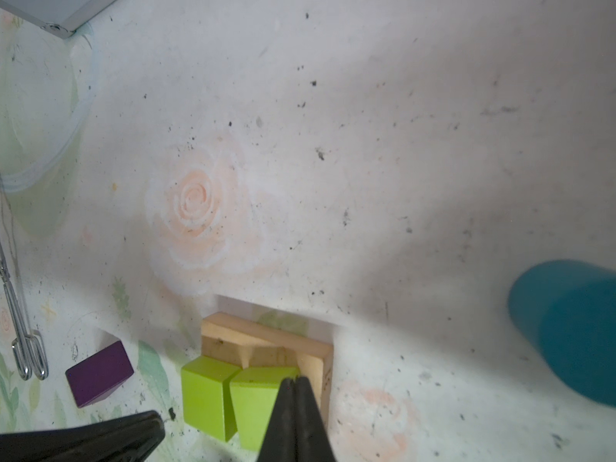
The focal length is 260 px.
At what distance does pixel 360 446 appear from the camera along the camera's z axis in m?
0.12

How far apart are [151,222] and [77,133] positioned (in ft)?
0.38

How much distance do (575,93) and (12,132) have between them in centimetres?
44.6

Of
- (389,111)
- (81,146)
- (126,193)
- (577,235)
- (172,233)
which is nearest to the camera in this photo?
(577,235)

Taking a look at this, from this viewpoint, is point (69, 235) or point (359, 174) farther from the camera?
point (69, 235)

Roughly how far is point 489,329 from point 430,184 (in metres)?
0.06

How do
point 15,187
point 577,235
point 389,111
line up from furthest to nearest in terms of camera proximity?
point 15,187, point 389,111, point 577,235

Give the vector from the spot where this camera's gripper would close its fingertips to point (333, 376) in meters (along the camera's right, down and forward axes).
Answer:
(0.019, 0.012, 0.034)

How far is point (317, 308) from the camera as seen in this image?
128 millimetres

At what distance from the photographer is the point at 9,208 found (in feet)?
0.94

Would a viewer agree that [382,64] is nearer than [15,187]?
Yes

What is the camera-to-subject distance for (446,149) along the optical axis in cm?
10.4

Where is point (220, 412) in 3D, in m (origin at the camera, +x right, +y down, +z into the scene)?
(-0.042, 0.081, 0.118)

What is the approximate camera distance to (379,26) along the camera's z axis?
0.11 m

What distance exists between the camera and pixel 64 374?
250 mm

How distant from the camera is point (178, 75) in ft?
0.53

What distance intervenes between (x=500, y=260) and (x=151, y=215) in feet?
0.65

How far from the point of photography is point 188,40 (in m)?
0.16

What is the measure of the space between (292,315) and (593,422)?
11.5 centimetres

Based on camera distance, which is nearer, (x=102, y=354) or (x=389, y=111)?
(x=389, y=111)

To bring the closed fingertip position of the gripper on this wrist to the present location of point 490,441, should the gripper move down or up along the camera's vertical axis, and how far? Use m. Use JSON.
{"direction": "down", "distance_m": 0.020}

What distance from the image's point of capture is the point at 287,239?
134mm

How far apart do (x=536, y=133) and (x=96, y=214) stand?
10.93 inches

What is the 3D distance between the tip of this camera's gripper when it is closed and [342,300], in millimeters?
45

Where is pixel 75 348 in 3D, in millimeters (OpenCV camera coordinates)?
(-228, 108, 237)

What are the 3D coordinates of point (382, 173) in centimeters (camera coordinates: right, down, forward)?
(3.1, -2.2, 11.4)

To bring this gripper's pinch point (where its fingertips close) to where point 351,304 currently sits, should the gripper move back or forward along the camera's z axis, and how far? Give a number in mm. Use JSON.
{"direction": "forward", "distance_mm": 30}
